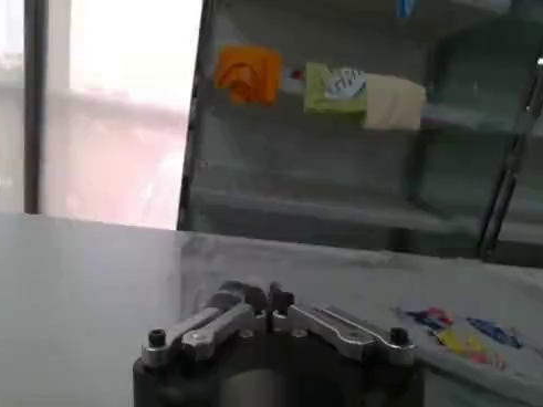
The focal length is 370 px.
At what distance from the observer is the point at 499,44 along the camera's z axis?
1.214 m

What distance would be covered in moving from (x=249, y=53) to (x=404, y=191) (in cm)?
92.3

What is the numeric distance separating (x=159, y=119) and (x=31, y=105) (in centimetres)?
54.3

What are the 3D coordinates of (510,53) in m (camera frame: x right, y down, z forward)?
(0.728, -0.459, 1.173)

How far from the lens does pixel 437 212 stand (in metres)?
1.390

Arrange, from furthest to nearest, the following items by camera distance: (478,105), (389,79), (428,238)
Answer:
(428,238) → (478,105) → (389,79)

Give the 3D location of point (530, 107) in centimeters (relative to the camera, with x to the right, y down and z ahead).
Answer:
(73.8, -27.4, 109.8)

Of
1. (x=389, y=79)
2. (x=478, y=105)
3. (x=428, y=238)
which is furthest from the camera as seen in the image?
(x=428, y=238)

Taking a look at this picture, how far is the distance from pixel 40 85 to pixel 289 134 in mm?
1069

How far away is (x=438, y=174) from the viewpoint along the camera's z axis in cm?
141.7

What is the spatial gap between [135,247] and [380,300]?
0.330 m

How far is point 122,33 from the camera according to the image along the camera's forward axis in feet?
4.776

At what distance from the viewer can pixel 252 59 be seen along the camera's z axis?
40.14 inches

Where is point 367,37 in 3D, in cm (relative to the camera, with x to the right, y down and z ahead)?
(37.3, -65.0, 145.8)

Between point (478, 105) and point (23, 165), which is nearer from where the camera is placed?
point (478, 105)

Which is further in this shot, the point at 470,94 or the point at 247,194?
the point at 470,94

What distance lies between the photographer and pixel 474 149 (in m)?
1.261

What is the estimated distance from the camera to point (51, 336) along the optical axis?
287mm

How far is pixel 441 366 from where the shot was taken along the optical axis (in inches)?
13.41

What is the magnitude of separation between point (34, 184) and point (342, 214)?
1343 mm

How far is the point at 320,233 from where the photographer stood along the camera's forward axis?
5.151ft

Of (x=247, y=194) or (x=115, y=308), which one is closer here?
(x=115, y=308)

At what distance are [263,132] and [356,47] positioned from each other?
19.39 inches
